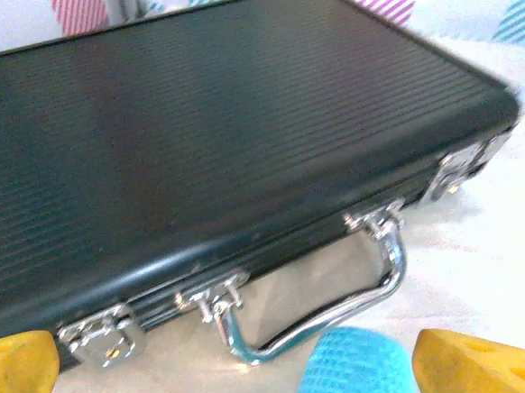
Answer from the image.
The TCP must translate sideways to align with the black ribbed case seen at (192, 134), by 20 millimetres to the left.
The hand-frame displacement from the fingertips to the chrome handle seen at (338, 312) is 52 millimetres to the right, 46 millimetres down and 68 millimetres forward.
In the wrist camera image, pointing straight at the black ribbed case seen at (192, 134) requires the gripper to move up.
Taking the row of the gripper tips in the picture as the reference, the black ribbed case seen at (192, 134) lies above it.
